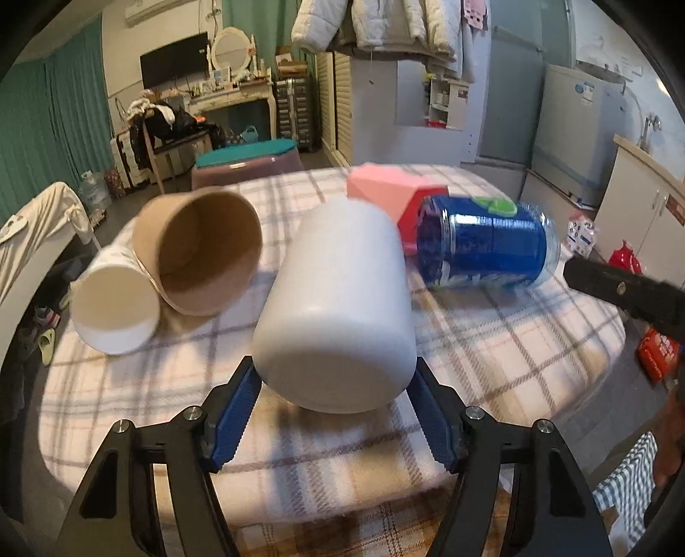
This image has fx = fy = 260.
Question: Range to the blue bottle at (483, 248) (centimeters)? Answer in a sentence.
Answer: From where the picture was taken, the blue bottle at (483, 248) is about 14.6 centimeters away.

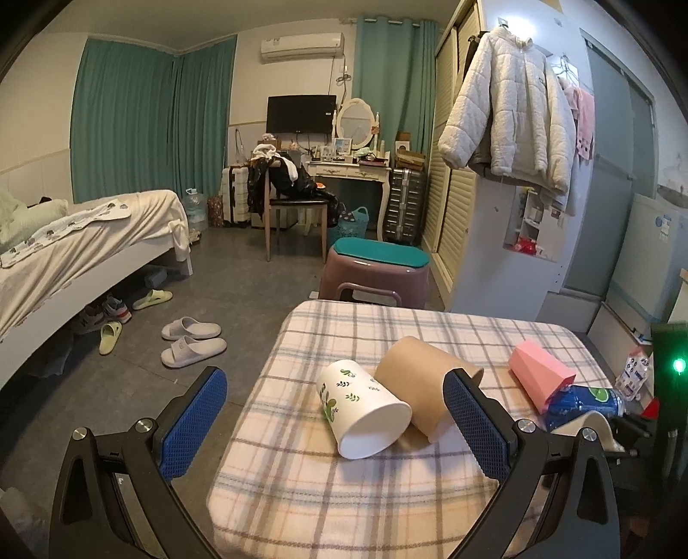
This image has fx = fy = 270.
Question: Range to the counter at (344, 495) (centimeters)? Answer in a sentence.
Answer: From where the picture was taken, the counter at (344, 495) is about 17.5 centimeters away.

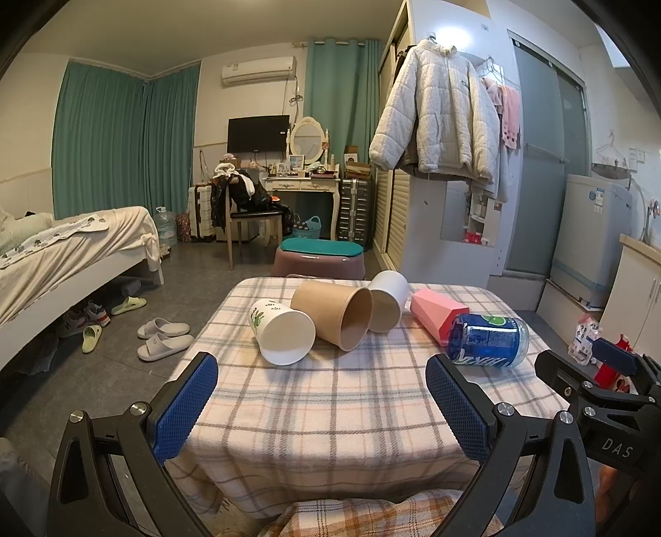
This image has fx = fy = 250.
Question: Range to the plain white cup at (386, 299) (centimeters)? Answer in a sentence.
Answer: From where the picture was taken, the plain white cup at (386, 299) is about 34.2 centimeters away.

